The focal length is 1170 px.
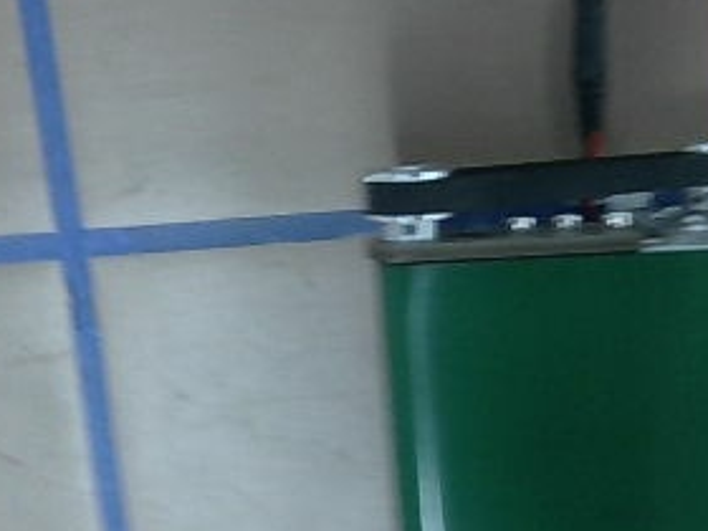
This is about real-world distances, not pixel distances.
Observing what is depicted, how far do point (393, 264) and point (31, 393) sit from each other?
15.9cm

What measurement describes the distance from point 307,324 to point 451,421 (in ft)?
0.287

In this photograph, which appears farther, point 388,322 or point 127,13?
point 127,13

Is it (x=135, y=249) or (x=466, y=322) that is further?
(x=135, y=249)

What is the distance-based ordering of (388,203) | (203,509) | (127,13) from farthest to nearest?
(203,509), (127,13), (388,203)

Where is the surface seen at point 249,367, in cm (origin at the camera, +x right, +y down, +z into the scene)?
(-3.8, 3.7, 42.6)

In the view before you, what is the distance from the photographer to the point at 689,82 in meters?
0.409

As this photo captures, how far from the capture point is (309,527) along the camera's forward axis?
436mm

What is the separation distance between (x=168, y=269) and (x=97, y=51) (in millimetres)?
78

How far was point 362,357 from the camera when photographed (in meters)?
0.425

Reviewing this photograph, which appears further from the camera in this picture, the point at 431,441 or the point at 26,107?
the point at 26,107

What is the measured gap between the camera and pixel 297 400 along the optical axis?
428 mm

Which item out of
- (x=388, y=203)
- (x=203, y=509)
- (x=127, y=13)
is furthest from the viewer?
(x=203, y=509)

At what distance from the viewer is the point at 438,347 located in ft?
1.148

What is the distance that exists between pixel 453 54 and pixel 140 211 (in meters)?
0.122

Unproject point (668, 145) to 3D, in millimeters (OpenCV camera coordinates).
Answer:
(110, -42, 413)

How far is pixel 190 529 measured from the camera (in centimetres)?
43.7

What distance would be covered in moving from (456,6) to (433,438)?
15.0cm

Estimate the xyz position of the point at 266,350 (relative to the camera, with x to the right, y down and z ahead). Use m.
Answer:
(-0.032, 0.031, 0.425)

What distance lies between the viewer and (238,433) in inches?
16.94

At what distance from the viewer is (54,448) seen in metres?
0.432

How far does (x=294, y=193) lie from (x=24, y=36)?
105 mm

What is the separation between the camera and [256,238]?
418 mm
